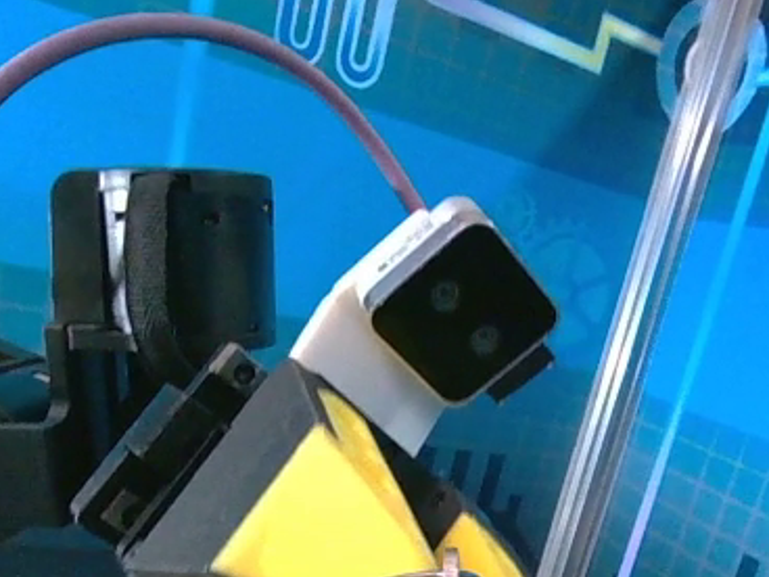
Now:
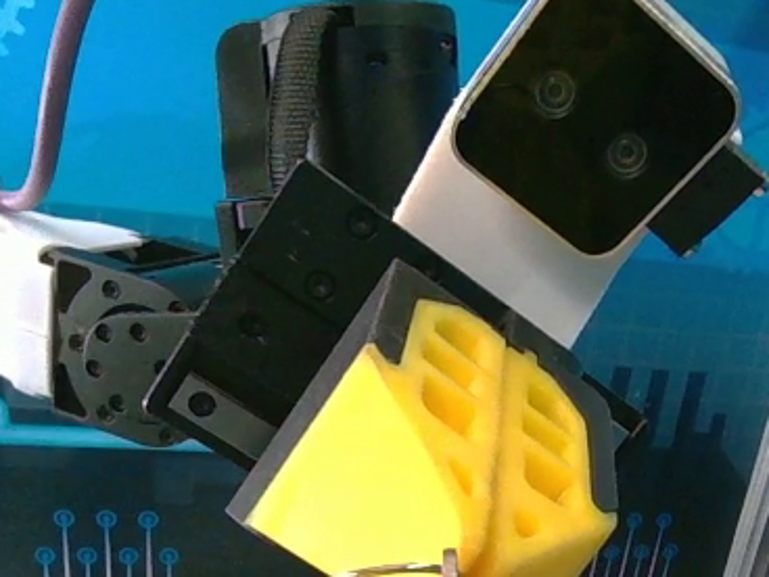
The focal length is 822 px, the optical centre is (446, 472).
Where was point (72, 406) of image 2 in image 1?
moved
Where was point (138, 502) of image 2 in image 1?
out of view
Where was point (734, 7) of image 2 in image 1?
[538, 133]
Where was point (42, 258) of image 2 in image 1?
moved
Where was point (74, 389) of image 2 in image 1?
moved
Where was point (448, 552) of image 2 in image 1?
moved
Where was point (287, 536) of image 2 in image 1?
moved
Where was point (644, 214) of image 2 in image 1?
moved
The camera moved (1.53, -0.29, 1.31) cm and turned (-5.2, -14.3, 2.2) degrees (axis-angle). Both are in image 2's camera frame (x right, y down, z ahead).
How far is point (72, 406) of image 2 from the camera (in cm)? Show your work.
Match in image 1: it moved, so can't triangulate
Estimated depth ≈ 28.2 cm
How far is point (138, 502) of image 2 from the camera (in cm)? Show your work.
Match in image 1: out of view, so can't triangulate
Estimated depth ≈ 75.5 cm
